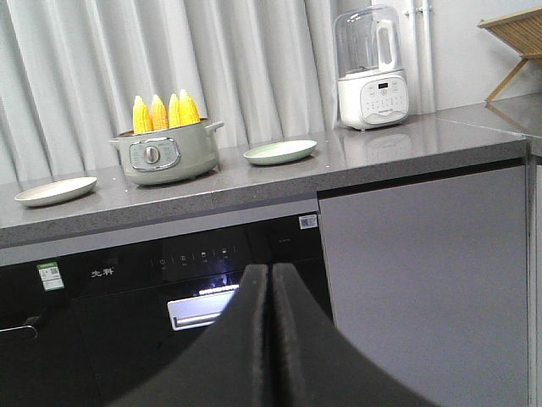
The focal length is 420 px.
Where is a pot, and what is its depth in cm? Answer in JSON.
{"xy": [178, 153], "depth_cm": 99.9}
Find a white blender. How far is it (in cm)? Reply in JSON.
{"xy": [373, 93], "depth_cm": 128.1}
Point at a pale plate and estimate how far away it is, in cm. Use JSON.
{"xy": [30, 195], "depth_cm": 111.9}
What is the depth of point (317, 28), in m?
1.431
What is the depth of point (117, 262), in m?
0.953
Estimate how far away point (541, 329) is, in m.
0.992
